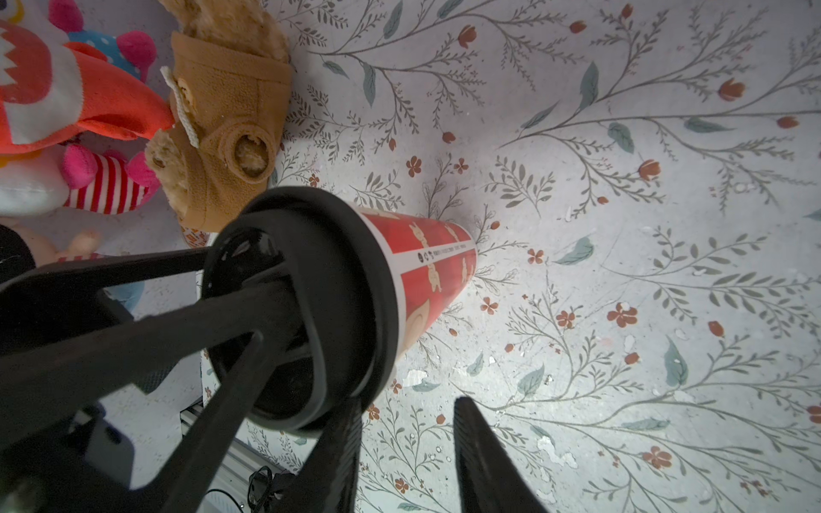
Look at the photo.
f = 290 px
How far does the brown plush lie from the point of view of this shot?
26.2 centimetres.

How much up-down offset separates the brown plush from the TCP's approach line in the tool frame?
Up 12.9 centimetres.

Please report the left/right offset of the brown plush from the gripper.
Left 16.6 centimetres.

